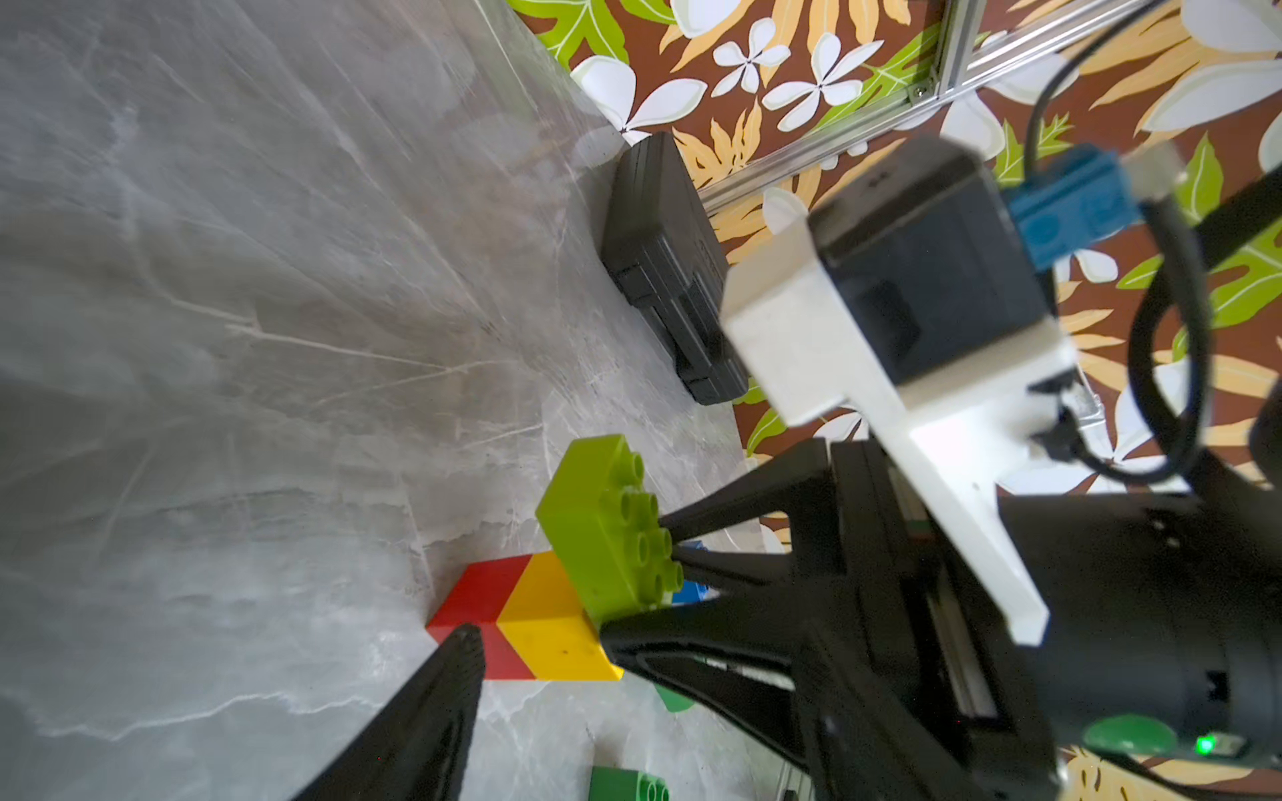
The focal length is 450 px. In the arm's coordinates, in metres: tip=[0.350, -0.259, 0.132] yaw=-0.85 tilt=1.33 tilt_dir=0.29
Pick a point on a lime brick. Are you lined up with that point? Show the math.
Lime brick: pixel (597, 528)
Spot straight below the gripper: (319, 681)
Error right in the image: about 0.004 m
Error up in the image: about 0.029 m
Image right, in the arm's axes = (cos(yaw), sin(yaw)) = (cos(-0.85), sin(-0.85)) = (0.660, -0.751)
Image up, in the arm's axes = (-sin(yaw), cos(yaw)) = (0.751, 0.660)
Move = error right * image right + error up * image up = 0.004 * (0.660, -0.751) + 0.029 * (0.751, 0.660) = (0.024, 0.016) m
Target = tip + move = (0.350, -0.259) + (0.024, 0.016) = (0.374, -0.243) m
Distance to move = sqrt(0.024^2 + 0.016^2) = 0.029 m
Lined up (within 0.02 m)? 0.029 >= 0.02, so no
